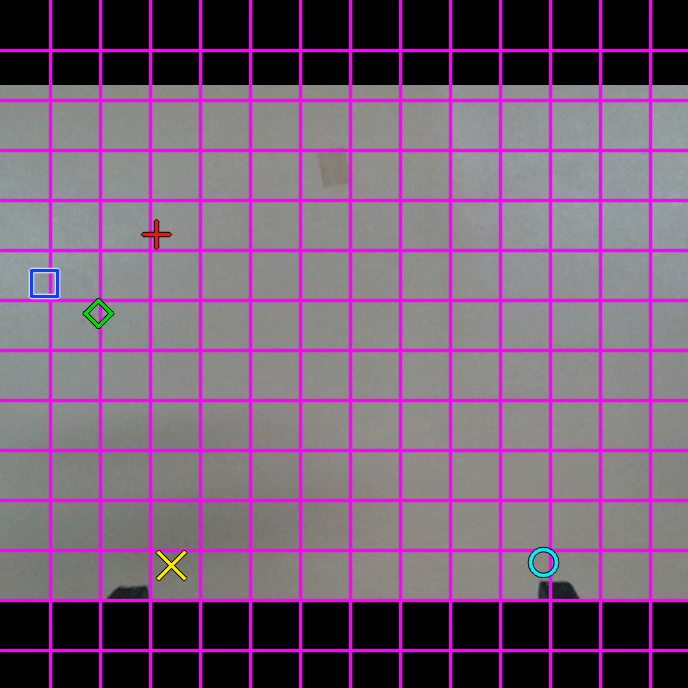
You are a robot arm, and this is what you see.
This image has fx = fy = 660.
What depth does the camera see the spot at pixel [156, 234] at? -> About 56.5 cm
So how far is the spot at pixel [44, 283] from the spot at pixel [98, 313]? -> About 5.3 cm
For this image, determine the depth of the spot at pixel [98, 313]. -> About 57.4 cm
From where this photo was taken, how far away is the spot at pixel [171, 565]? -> About 58.7 cm
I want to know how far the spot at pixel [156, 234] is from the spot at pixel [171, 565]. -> About 29.0 cm
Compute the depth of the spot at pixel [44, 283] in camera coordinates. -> About 57.6 cm
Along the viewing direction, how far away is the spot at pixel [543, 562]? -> About 56.1 cm
